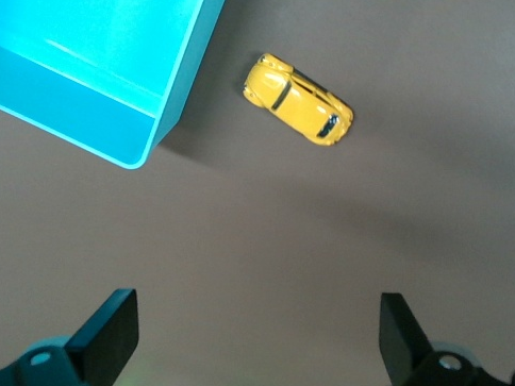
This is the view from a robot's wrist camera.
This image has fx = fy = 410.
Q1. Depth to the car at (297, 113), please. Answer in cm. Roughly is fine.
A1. I'd say 37 cm.

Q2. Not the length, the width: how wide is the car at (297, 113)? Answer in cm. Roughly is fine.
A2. 4 cm, roughly.

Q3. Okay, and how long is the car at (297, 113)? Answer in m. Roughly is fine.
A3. close to 0.11 m

